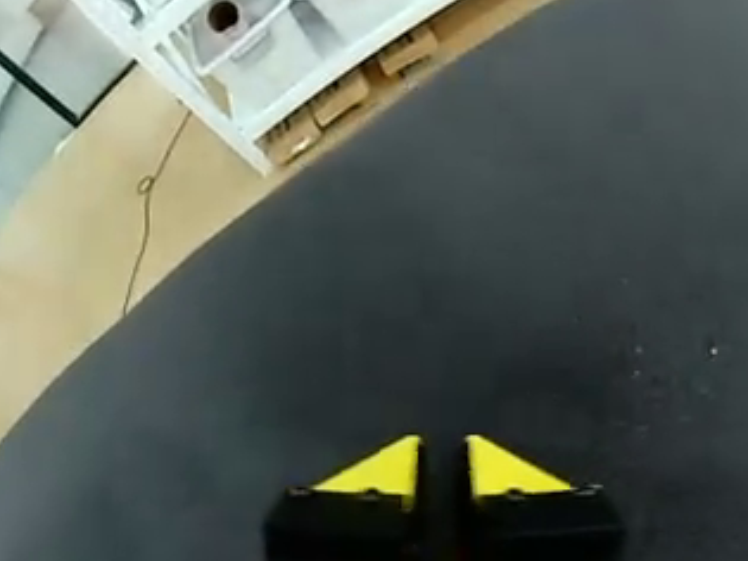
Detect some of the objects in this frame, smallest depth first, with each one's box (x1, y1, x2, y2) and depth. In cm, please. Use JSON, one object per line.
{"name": "brown cardboard box", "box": [375, 24, 439, 78], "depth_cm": 131.1}
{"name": "brown cardboard box", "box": [311, 69, 370, 128], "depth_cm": 132.7}
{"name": "brown cardboard box", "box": [264, 107, 321, 166], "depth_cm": 134.8}

